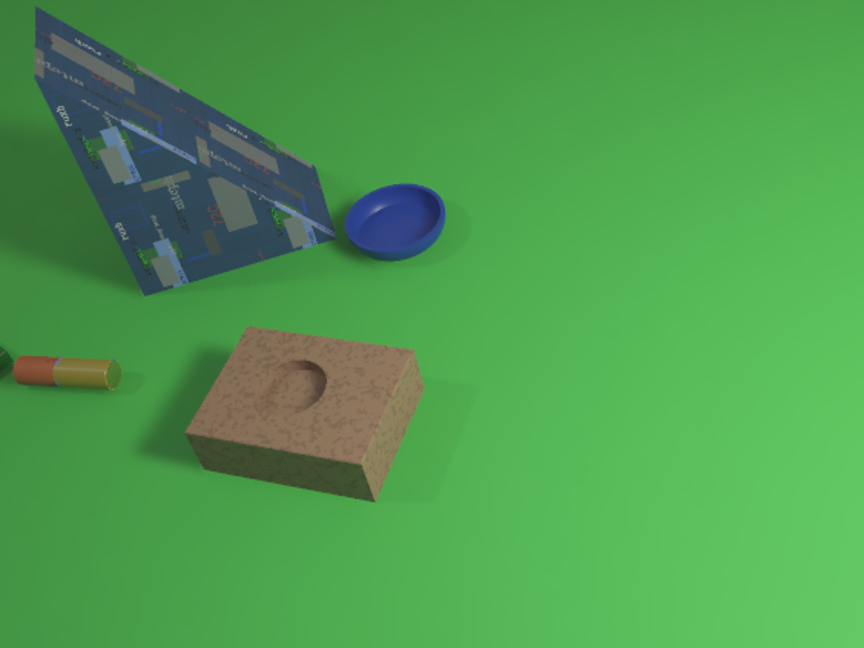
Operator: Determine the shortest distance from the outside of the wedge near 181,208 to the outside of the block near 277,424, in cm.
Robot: 7 centimetres.
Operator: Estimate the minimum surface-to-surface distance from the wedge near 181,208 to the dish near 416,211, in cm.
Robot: 1 centimetre.
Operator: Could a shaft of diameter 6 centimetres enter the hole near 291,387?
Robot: No.
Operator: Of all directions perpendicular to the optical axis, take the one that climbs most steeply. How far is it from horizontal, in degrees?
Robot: 45 degrees.
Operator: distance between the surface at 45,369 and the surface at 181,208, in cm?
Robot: 10 centimetres.
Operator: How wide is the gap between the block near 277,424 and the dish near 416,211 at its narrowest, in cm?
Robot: 7 centimetres.
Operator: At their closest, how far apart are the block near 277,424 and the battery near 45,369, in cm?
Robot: 7 centimetres.
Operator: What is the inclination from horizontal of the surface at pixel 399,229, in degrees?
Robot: 0 degrees.
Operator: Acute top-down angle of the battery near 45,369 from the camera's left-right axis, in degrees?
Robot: 12 degrees.
